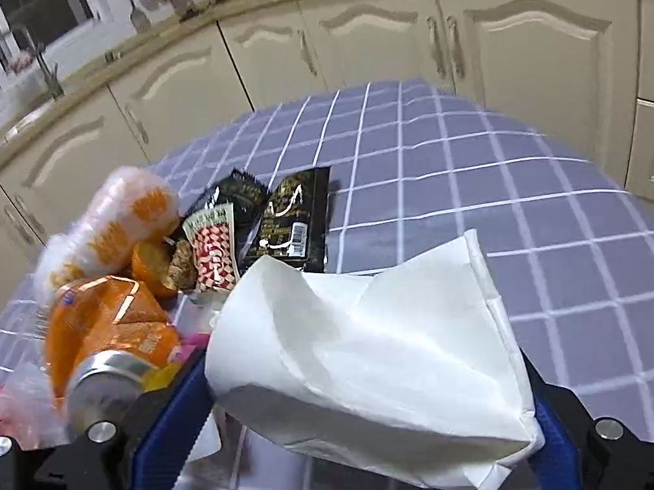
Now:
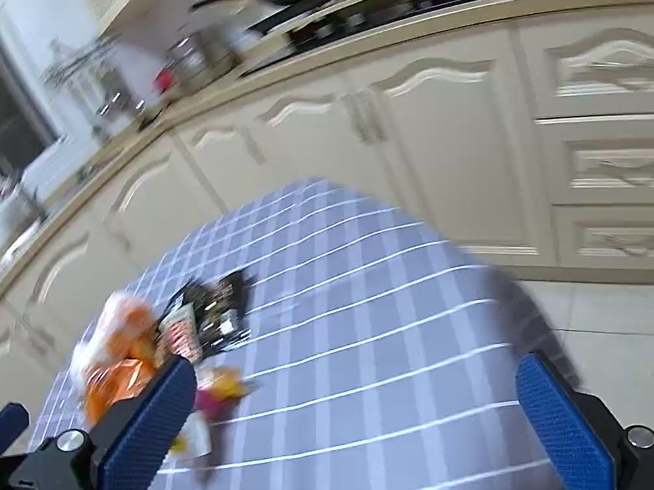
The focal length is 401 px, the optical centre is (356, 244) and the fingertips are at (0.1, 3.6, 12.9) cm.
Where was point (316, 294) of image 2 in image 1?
[437, 226]
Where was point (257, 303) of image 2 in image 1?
[339, 221]
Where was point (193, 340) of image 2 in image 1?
[229, 259]
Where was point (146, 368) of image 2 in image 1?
[147, 293]
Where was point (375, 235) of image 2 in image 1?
[529, 161]
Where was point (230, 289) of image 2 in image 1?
[299, 193]
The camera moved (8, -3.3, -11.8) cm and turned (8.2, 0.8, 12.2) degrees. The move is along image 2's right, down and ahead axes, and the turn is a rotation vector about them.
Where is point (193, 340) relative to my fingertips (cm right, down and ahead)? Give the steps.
Match in image 1: (229, 259)
Lens distortion: too large to triangulate
Estimated depth ≈ 34.4 cm
Right of the camera ≈ -15.3 cm
Down from the camera ≈ 9.0 cm
From the fingertips = (right, down, depth) - fingertips = (-15.3, 9.0, 34.4) - (0.1, 3.6, 12.9) = (-15.4, 5.4, 21.5) cm
Between the fingers? no
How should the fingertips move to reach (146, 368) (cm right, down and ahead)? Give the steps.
Match in image 1: (147, 293)
Lens distortion: too large to triangulate
Estimated depth ≈ 30.6 cm
Right of the camera ≈ -18.6 cm
Down from the camera ≈ 11.0 cm
From the fingertips = (right, down, depth) - fingertips = (-18.6, 11.0, 30.6) - (0.1, 3.6, 12.9) = (-18.7, 7.4, 17.7) cm
Between the fingers? no
